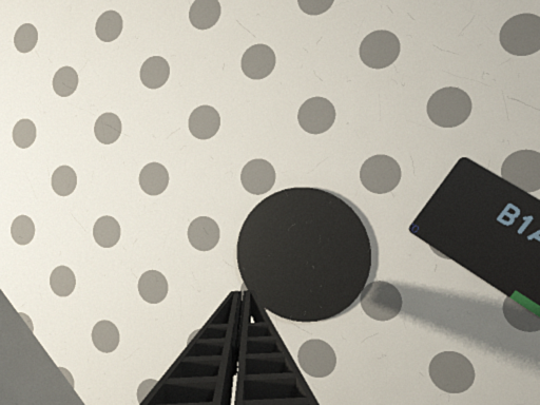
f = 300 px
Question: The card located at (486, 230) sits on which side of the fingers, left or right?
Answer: Right

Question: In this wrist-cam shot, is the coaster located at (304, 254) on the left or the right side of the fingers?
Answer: Right

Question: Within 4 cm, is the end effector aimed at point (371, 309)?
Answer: No

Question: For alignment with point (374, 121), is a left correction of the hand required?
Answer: No

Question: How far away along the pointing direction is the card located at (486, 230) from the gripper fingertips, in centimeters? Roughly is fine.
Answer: Around 3 cm

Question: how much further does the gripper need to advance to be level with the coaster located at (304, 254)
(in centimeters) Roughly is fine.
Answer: Around 5 cm

